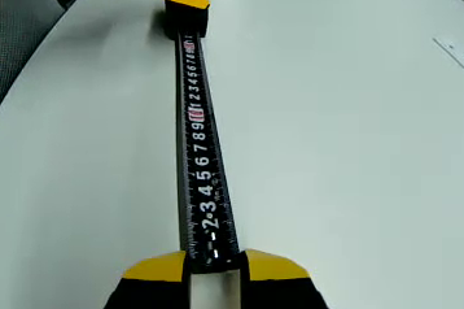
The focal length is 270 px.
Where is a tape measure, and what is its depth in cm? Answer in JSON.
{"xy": [211, 248], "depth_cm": 11.8}
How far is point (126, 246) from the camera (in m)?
0.132
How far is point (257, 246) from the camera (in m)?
0.133
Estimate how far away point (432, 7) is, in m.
0.454
